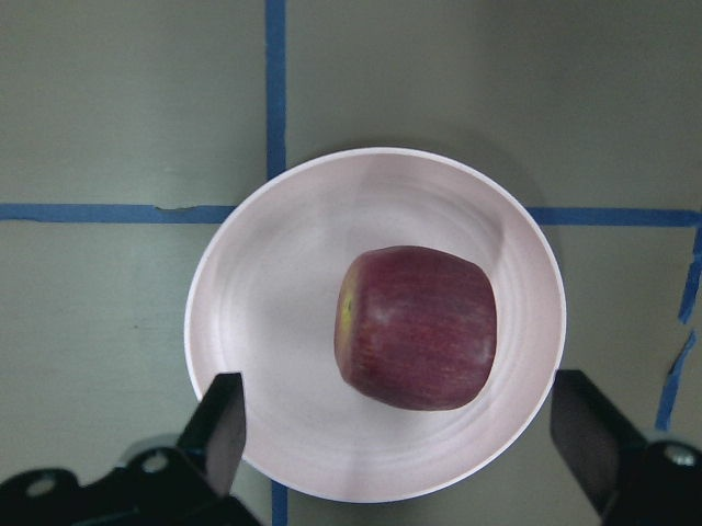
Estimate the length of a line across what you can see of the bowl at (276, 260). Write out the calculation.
True size ≈ 19.5 cm
Edge pixels: (271, 180), (483, 466)
Apparent size = √((483 - 271)² + (466 - 180)²) = 356 px
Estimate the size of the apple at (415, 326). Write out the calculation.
True size ≈ 7.0 cm
Edge pixels: (408, 408), (423, 247)
Apparent size = √((423 - 408)² + (408 - 247)²) = 162 px
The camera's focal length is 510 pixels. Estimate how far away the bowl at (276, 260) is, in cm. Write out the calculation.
Depth = focal length · true size / apparent size = 510 · 19.5 / 356 = 27.9 cm
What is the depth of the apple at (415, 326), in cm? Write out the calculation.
Depth = focal length · true size / apparent size = 510 · 7.0 / 162 = 22.0 cm
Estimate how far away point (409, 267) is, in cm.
21.7
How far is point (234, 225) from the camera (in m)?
0.248
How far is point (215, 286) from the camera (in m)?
0.264
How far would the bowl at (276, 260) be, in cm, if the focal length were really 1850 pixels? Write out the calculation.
Depth = focal length · true size / apparent size = 1850 · 19.5 / 356 = 101.3 cm
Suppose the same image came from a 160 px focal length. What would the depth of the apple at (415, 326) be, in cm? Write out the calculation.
Depth = focal length · true size / apparent size = 160 · 7.0 / 162 = 6.9 cm
